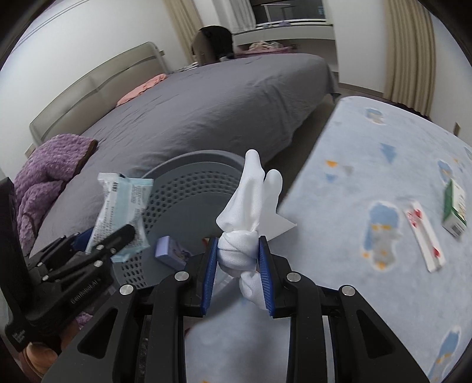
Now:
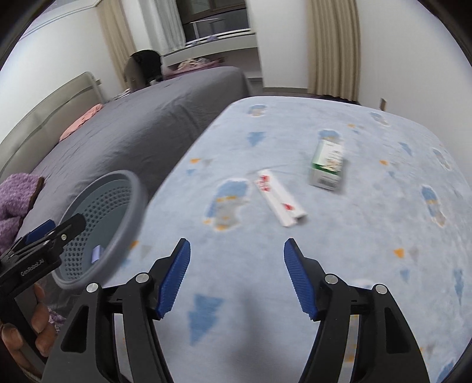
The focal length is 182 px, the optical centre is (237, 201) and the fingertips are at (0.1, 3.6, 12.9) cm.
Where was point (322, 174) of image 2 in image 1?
[456, 221]
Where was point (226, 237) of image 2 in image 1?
[386, 278]
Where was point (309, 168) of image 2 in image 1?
[441, 206]
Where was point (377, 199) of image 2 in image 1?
out of view
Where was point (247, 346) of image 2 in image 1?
out of view
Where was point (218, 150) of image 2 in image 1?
[354, 156]
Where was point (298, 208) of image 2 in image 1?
[441, 255]
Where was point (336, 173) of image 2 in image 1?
[465, 222]
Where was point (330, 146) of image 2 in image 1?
[457, 188]
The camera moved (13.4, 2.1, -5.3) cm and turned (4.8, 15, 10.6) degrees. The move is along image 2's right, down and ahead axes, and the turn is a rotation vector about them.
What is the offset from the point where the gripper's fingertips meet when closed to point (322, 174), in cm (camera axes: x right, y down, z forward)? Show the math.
Match in image 1: (456, 221)
Lens distortion: too large to triangulate
Depth ≈ 21.0 cm
Right of the camera ≈ 10.7 cm
Down from the camera ≈ -3.3 cm
Offset = (right, down, depth) - fingertips = (10.7, -3.3, 21.0) - (0.1, 3.6, 12.9) = (10.6, -6.9, 8.1) cm
Is that point where the fingertips would close? no
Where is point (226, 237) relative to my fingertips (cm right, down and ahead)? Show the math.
Match in image 1: (386, 278)
Lens distortion: too large to triangulate
Depth ≈ 20.3 cm
Right of the camera = (x - centre x) · depth / focal length = (226 - 237) · 20.3 / 182 = -1.2 cm
Down from the camera = (y - centre y) · depth / focal length = (237 - 201) · 20.3 / 182 = 4.0 cm
Offset = (right, down, depth) - fingertips = (-1.2, 4.0, 20.3) - (0.1, 3.6, 12.9) = (-1.3, 0.4, 7.4) cm
Is that point where the fingertips would close? no
